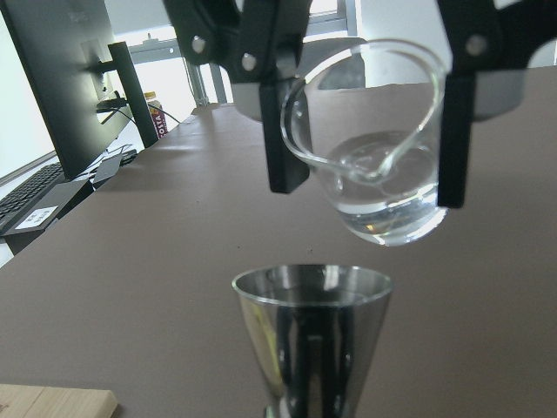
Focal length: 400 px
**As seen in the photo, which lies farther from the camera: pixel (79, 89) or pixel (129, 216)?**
Pixel (79, 89)

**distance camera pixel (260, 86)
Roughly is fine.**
13 centimetres

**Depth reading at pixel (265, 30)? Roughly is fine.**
12 centimetres

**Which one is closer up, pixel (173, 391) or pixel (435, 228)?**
Pixel (173, 391)

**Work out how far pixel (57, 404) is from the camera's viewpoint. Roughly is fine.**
32 centimetres

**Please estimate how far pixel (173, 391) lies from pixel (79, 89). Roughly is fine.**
71 centimetres

